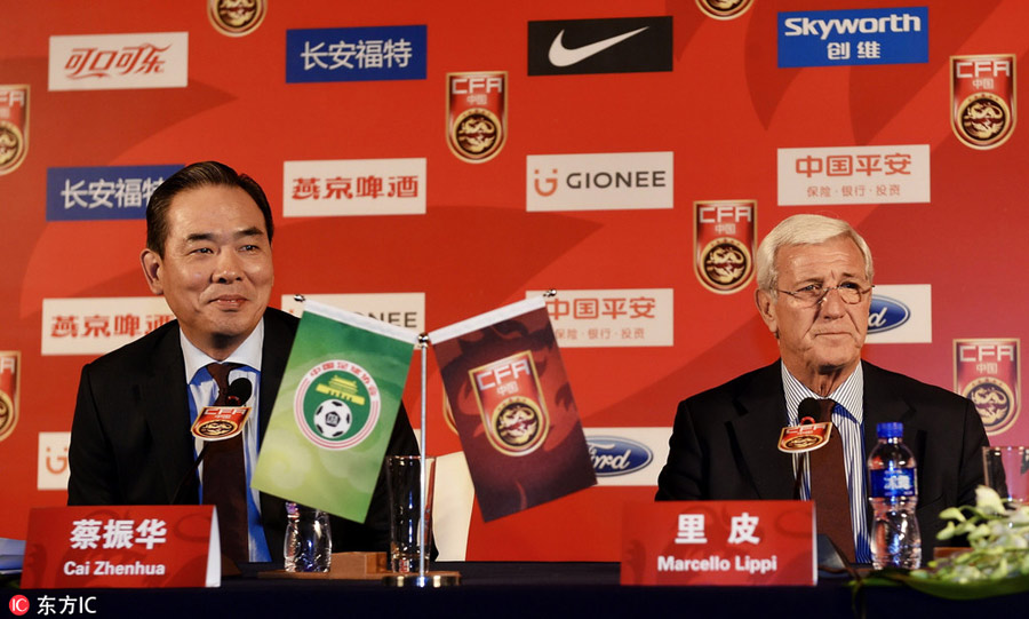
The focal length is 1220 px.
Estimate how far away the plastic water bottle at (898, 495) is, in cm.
188.4
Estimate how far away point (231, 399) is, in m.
2.154
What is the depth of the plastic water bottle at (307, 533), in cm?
205.3
